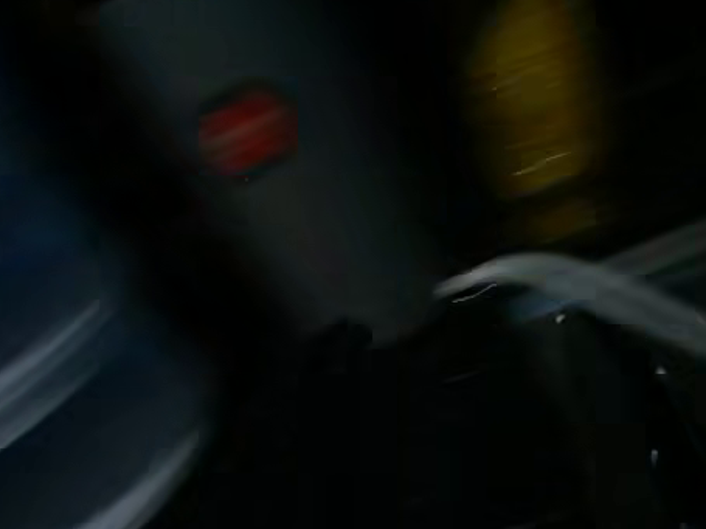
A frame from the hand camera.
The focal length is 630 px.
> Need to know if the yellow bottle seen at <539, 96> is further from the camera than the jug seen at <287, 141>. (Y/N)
Y
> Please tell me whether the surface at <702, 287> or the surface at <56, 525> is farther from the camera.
the surface at <702, 287>
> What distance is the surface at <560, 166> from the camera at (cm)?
about 40.4 centimeters
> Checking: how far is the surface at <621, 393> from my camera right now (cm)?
about 8.2 centimeters
